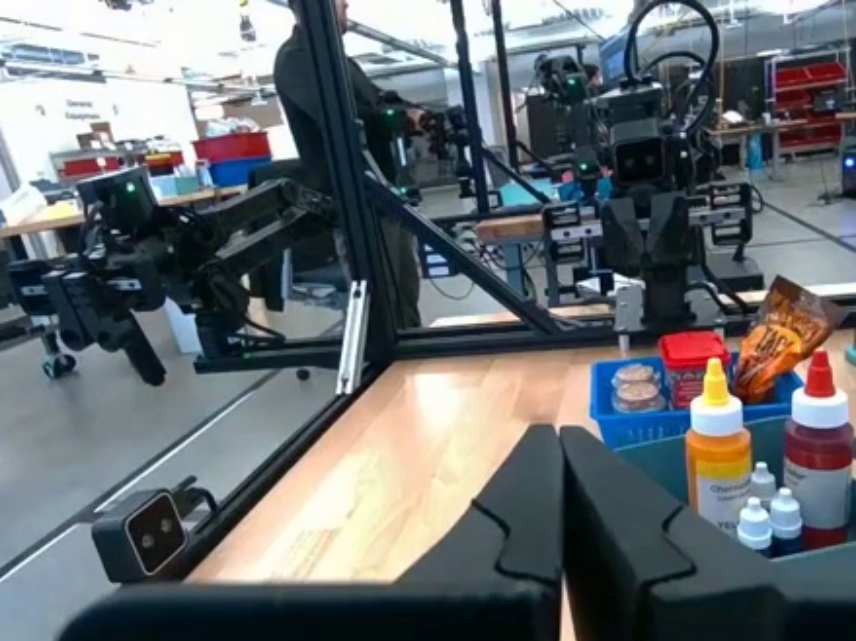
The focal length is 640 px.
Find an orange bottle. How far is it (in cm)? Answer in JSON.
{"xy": [720, 441], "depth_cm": 34.2}
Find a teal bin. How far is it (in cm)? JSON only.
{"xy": [849, 564], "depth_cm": 31.8}
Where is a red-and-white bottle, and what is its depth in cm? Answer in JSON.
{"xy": [819, 445], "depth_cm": 33.6}
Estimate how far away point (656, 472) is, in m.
0.40
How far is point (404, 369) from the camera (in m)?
0.79
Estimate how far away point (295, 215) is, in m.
0.89
